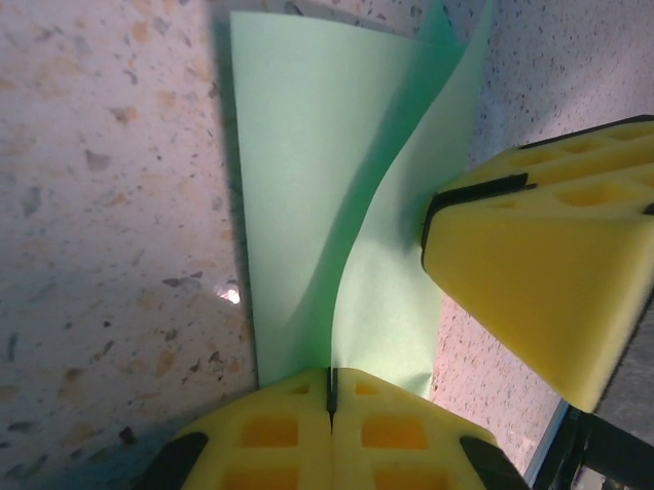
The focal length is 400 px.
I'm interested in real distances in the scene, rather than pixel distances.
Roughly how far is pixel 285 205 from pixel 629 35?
1.012ft

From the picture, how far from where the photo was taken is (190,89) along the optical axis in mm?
60

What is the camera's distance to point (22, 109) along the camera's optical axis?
47 millimetres

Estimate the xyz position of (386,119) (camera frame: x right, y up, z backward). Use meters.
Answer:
(0.013, 0.028, -0.089)

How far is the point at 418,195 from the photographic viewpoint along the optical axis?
0.326 feet

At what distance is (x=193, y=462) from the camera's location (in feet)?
0.184

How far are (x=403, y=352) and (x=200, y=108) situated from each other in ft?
0.268

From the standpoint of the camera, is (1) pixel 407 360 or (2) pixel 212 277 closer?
(2) pixel 212 277

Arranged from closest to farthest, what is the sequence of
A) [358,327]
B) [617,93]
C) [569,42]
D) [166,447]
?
[166,447] → [358,327] → [569,42] → [617,93]

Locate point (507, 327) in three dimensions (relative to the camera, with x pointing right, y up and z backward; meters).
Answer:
(0.034, -0.015, -0.075)

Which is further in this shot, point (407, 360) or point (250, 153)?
point (407, 360)

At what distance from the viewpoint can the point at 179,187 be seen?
0.204 ft

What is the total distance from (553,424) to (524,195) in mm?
327

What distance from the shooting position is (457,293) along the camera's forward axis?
0.083 m

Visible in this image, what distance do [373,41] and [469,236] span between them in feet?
0.146

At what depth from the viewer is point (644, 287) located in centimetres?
5.8

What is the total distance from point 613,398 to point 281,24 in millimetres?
83

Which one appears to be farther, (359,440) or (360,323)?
(360,323)

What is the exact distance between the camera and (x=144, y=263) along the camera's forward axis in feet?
0.198

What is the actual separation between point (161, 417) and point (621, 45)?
0.322m

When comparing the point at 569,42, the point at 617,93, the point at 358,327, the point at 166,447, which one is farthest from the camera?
the point at 617,93

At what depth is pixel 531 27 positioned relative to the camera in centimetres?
14.6

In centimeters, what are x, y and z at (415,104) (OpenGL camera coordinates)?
(2.1, 3.4, -9.5)
